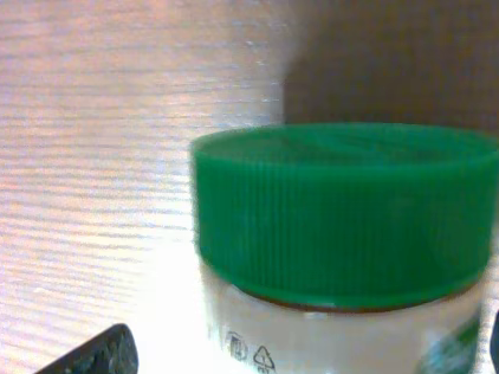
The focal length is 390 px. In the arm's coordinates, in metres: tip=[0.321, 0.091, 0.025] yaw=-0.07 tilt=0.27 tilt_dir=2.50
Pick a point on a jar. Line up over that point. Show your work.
Jar: pixel (352, 294)
Where the gripper would land: (303, 352)
Offset right in the picture ≈ 0.013 m
Offset up in the picture ≈ 0.027 m
Picture right, in the arm's axes = (cos(yaw), sin(yaw)) = (cos(-0.07), sin(-0.07)) = (0.998, -0.070)
Picture up, in the arm's axes = (-sin(yaw), cos(yaw)) = (0.070, 0.998)
Move = offset right × picture right + offset up × picture up = 0.013 × (0.998, -0.070) + 0.027 × (0.070, 0.998) = (0.015, 0.026) m
Target = tip + move = (0.321, 0.091) + (0.015, 0.026) = (0.336, 0.117) m
Length of the move = √(0.015² + 0.026²) = 0.030 m
Lined up before the move (within 0.02 m)? 0.030 ≥ 0.02, so no
